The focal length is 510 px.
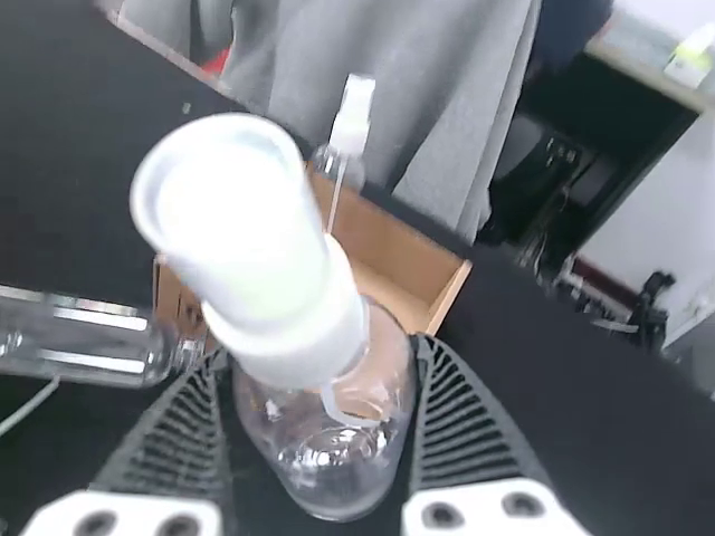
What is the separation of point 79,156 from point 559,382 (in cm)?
40.5

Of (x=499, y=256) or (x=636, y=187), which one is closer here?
(x=499, y=256)

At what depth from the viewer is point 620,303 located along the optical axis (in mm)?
1483

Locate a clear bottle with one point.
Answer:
[325,442]

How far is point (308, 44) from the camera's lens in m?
0.607

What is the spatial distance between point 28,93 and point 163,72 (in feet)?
0.416

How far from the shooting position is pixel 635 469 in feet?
1.139

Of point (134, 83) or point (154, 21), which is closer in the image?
point (134, 83)

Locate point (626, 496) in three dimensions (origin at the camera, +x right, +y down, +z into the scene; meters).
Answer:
(0.180, 0.152, 0.330)

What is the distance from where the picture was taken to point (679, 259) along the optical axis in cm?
140.6

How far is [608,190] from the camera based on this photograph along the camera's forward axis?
1457 millimetres

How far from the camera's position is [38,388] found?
266 mm

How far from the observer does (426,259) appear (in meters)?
0.386

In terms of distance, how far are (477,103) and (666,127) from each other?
101.4cm

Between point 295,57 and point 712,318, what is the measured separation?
3.461 feet

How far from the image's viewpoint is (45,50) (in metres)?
0.473

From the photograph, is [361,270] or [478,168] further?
[478,168]

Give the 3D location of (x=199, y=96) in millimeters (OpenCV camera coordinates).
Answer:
(-148, -163, 500)
